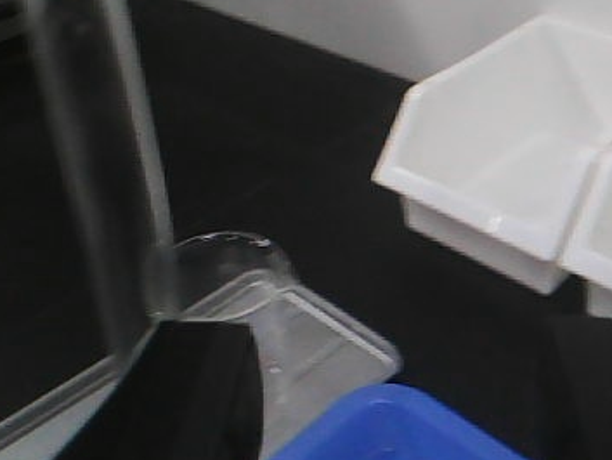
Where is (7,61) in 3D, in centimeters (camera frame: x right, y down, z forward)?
(-35.6, -20.4, 106.1)

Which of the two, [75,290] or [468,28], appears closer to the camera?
[75,290]

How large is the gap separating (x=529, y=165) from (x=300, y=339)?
28.8cm

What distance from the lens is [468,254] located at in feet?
2.08

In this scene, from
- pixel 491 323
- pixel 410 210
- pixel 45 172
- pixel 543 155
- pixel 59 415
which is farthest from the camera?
pixel 45 172

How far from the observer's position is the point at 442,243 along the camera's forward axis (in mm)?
692

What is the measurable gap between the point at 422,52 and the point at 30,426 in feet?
1.67

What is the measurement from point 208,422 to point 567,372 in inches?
1.60

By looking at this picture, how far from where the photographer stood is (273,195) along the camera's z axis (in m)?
0.78

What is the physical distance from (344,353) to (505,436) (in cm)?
12.1

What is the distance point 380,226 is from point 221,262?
140 mm

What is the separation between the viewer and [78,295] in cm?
67.7

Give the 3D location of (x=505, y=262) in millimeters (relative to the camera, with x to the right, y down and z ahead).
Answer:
(142, 24, 607)

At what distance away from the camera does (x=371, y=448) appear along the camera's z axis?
0.50 m

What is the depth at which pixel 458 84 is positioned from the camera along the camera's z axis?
66.7 cm

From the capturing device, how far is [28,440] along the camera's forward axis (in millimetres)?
557

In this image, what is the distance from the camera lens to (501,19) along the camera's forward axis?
771 millimetres

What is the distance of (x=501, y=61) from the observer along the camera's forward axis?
0.70 metres

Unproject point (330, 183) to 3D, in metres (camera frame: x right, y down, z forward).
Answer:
(0.022, -0.043, 0.787)

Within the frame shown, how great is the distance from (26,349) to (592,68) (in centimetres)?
49.8

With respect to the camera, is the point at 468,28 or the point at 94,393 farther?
the point at 468,28

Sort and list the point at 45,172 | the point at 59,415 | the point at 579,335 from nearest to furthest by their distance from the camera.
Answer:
the point at 579,335 → the point at 59,415 → the point at 45,172

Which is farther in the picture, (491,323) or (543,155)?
(543,155)
